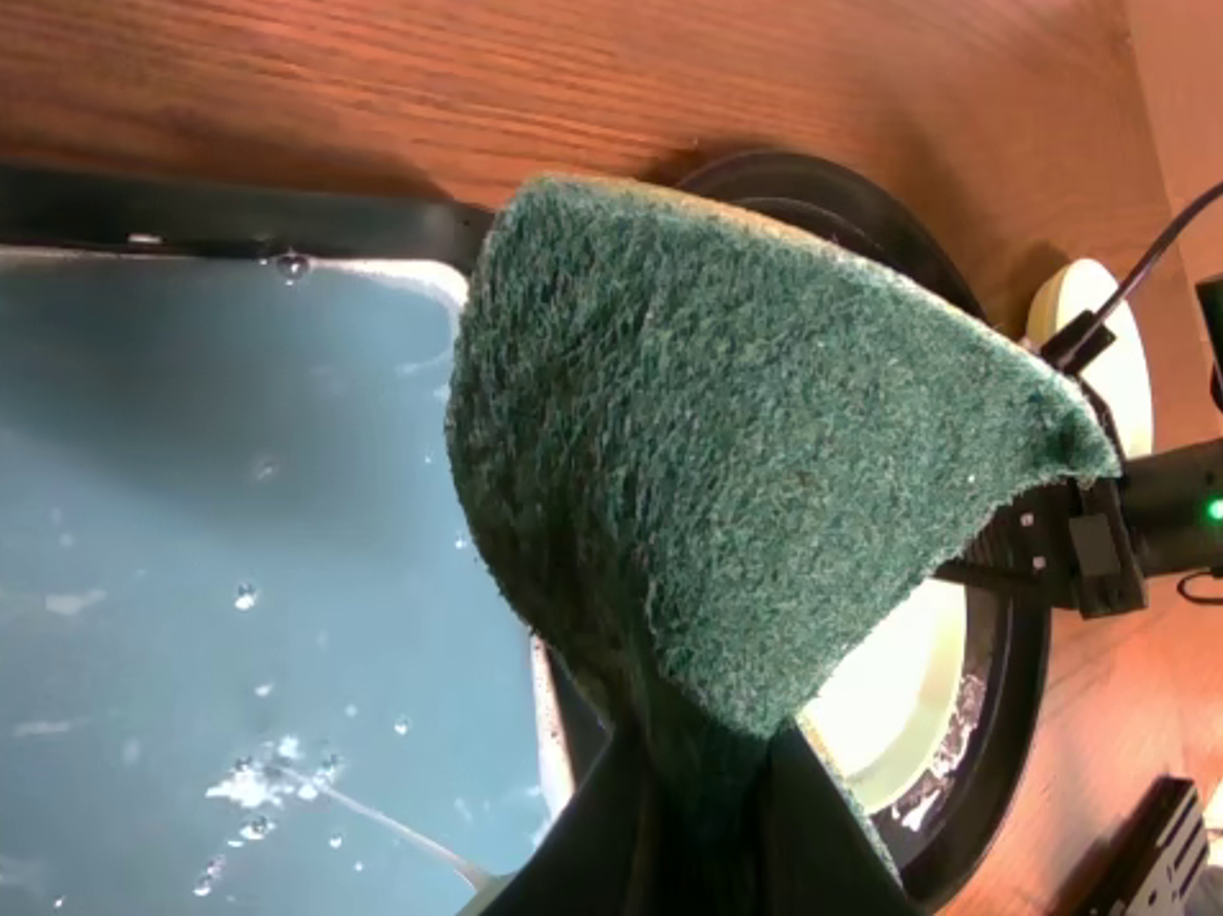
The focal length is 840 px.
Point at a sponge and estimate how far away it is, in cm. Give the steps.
Position in the image: (726, 458)
Edge pixels: (524, 619), (883, 267)
Size in pixels = sqrt((883 - 524)^2 + (619 - 267)^2) = 503 px
True size: about 5.3 cm
Depth = focal length * true size / size in pixels = 840 * 5.3 / 503 = 8.9 cm
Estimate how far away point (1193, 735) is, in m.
0.711
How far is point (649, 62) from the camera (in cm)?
37.2
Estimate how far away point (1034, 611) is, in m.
0.508
